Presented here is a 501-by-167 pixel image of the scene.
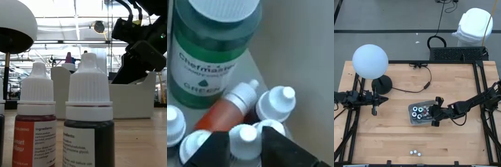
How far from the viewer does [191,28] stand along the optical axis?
9.8 centimetres

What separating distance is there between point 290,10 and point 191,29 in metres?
0.071

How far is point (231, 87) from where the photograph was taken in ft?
0.565

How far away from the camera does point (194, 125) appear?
0.151m

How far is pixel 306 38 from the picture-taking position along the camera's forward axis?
14.5 cm

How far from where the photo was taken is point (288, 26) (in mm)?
155

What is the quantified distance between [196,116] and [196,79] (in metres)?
0.036

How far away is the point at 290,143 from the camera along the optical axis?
0.088 m

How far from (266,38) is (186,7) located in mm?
81

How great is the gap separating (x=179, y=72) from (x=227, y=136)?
4.9 cm

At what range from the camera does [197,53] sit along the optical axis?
0.352 ft

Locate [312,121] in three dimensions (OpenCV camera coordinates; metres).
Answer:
(0.032, 0.020, 0.149)

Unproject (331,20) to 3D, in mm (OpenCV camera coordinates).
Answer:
(36, -29, 130)

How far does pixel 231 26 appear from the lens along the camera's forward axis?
0.326 ft

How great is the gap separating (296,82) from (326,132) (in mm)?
32

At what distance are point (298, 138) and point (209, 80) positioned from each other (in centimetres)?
6.9

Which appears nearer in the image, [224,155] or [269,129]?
[224,155]

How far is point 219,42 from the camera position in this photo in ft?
0.329

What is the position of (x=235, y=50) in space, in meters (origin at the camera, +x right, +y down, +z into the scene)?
(-0.006, -0.013, 0.109)
